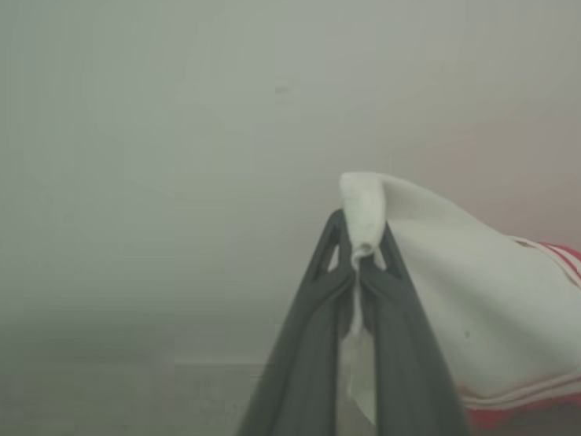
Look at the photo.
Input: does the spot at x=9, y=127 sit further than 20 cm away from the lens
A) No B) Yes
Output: B
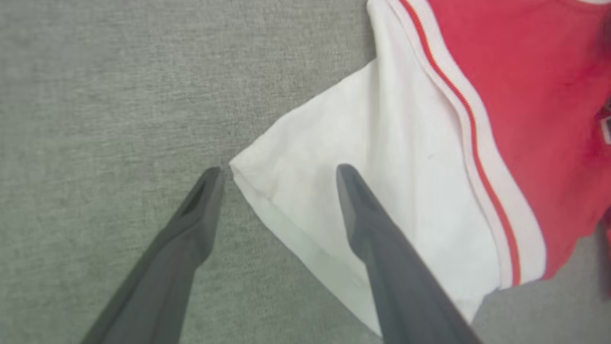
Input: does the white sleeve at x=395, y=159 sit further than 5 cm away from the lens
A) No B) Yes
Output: B
